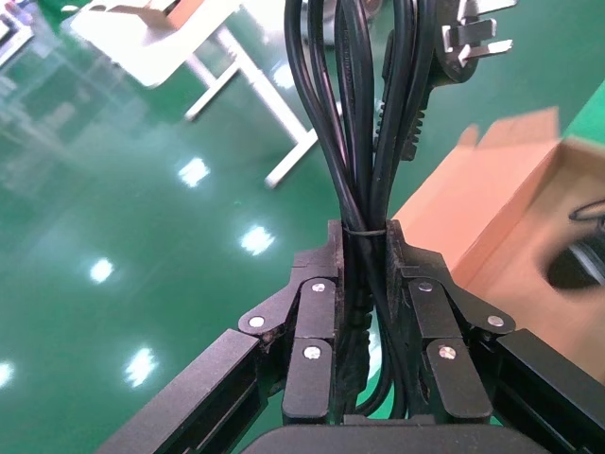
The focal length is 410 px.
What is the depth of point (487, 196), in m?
0.46
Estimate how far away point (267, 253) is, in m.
1.29
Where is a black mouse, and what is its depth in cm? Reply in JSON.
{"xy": [582, 269], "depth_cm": 40.0}
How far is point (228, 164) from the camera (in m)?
1.51
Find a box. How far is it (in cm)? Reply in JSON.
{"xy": [491, 205], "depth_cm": 44.5}
